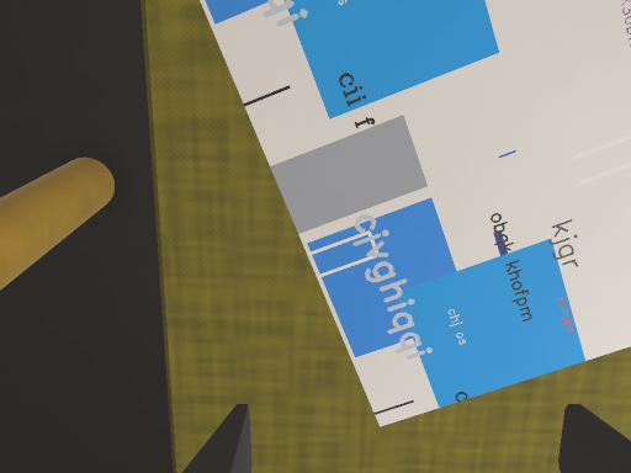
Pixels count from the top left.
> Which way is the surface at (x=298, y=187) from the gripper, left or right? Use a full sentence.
Measured against the claw, the surface at (x=298, y=187) lies left.
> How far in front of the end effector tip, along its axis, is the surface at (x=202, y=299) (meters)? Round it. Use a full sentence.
In the pointing direction, the distance still to close between the jaws and the surface at (x=202, y=299) is 0.10 m.
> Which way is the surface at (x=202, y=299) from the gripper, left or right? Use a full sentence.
To center on the surface at (x=202, y=299), the arm must translate left.
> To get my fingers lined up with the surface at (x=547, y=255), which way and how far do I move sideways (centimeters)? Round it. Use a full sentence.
The side-to-side move that centers the gripper on the surface at (x=547, y=255) is 6 cm to the right.
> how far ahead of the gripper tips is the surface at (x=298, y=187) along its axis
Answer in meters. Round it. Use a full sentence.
Measured along the approach axis, the fingertips are short of the surface at (x=298, y=187) by 0.10 m.
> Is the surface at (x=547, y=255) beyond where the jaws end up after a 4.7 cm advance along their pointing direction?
yes
